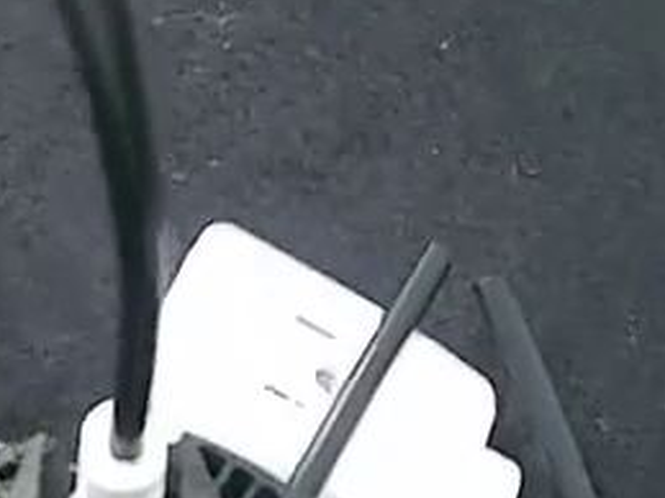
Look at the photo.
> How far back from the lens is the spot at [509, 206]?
207 mm
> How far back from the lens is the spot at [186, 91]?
211 mm
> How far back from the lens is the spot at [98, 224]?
193 mm
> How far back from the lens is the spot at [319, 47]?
222 mm
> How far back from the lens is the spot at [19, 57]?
211 mm
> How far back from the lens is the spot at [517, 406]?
186 mm
